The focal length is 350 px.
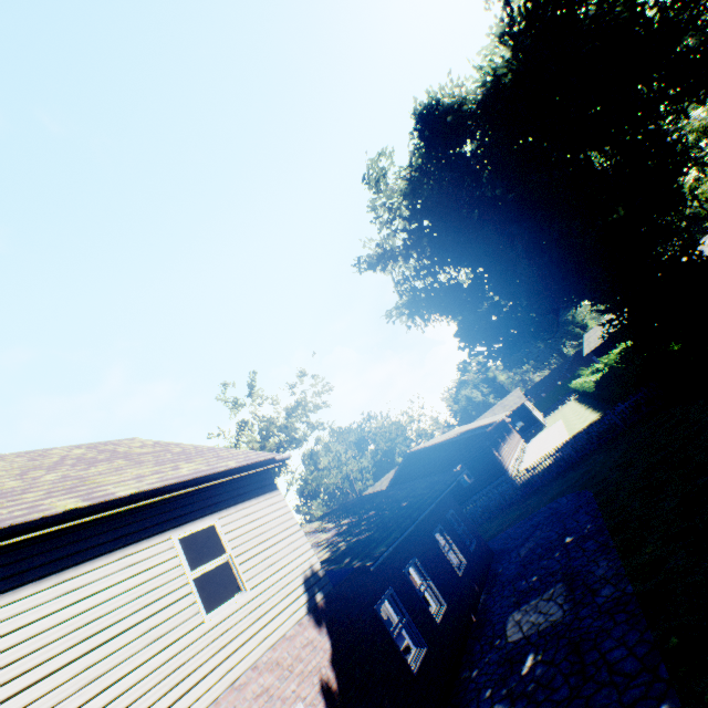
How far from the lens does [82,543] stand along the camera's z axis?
5535 mm

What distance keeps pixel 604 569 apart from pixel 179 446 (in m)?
12.4

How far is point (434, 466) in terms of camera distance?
95.3 feet

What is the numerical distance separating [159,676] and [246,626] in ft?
5.12

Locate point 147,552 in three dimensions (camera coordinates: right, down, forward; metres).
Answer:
(-3.55, 3.42, 6.09)

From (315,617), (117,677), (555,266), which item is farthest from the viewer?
(555,266)

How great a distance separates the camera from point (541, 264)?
2797 centimetres

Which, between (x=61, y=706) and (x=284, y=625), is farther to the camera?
(x=284, y=625)

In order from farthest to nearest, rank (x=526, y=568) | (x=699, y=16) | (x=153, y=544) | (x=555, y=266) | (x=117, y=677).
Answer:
(x=555, y=266) > (x=699, y=16) > (x=526, y=568) > (x=153, y=544) > (x=117, y=677)

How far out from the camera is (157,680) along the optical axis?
5.05m

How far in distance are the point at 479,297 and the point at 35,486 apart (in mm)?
30226

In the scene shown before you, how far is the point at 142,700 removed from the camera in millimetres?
4797

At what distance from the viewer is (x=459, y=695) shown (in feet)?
27.2

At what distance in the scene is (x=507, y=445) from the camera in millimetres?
34875

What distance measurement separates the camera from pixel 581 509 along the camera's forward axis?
1352 cm

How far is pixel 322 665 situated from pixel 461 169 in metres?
29.8

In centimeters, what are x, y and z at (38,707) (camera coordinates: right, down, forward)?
(-371, 415, 416)

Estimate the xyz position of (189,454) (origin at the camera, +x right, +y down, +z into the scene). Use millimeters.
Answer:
(-4633, 2824, 9984)

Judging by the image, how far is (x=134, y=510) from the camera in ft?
21.0

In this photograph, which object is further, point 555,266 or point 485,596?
point 555,266

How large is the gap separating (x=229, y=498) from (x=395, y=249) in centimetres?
2886

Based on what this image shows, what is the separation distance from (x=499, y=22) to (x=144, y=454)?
2773cm

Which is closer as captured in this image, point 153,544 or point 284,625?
point 153,544
